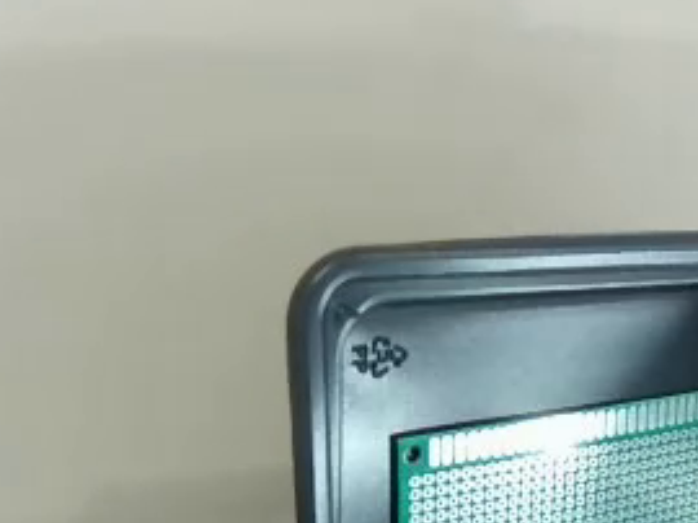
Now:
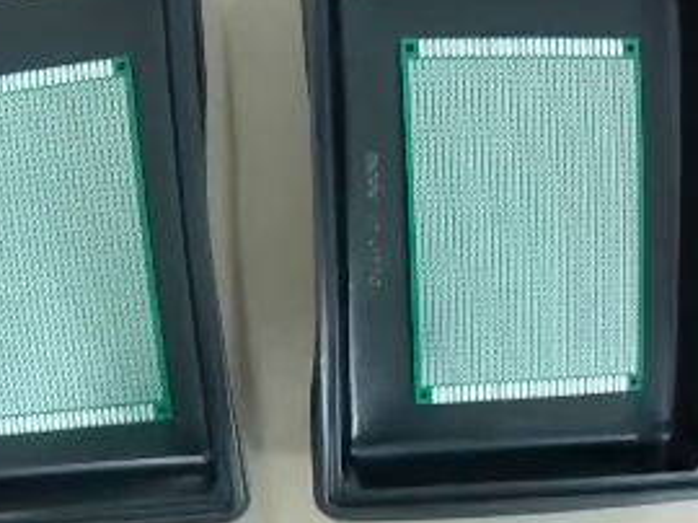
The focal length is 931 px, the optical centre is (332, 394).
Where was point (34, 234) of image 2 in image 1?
out of view
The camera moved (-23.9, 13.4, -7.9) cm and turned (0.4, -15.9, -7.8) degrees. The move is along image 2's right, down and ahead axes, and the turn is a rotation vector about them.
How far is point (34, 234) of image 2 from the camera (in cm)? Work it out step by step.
In image 1: out of view, so can't triangulate
Depth ≈ 29.1 cm
